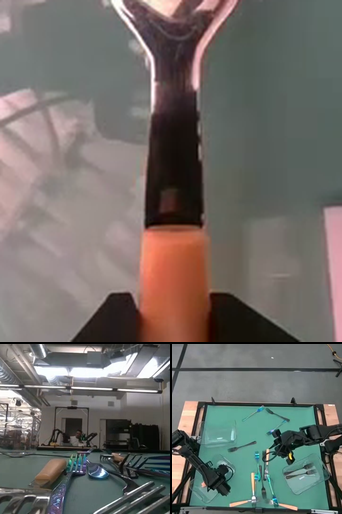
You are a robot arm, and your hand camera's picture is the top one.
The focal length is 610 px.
distance from camera to pixel (97, 80)?
A) 21.1 cm
B) 12.9 cm
Answer:
B) 12.9 cm
Please report the distance between the lens and pixel (174, 129).
A) 4.3 cm
B) 10.1 cm
C) 6.5 cm
D) 2.8 cm
Answer:
B) 10.1 cm
Pixel (267, 218) is how far from the camera?
A) 8.9 cm
B) 13.2 cm
Answer:
B) 13.2 cm
